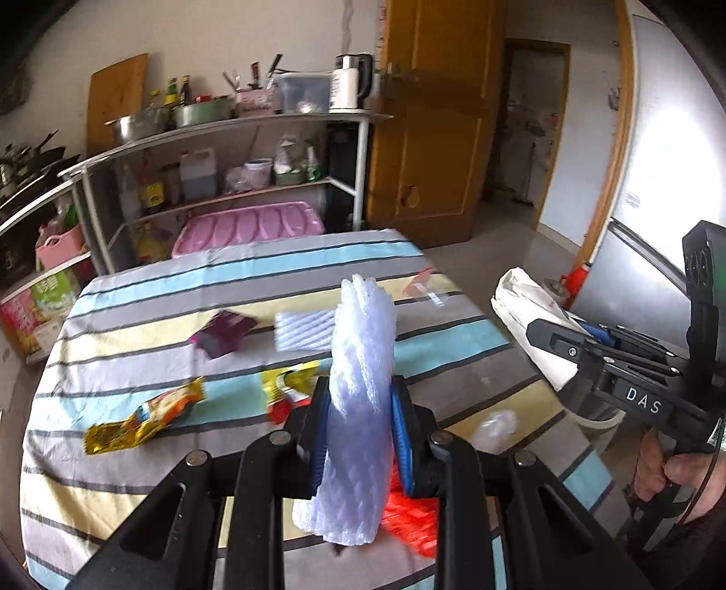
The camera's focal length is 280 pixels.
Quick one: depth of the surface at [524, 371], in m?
0.254
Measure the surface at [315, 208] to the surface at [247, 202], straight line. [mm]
386
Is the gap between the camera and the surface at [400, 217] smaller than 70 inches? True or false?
True
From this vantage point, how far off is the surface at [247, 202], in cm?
110.4
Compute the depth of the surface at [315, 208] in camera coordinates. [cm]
137.9
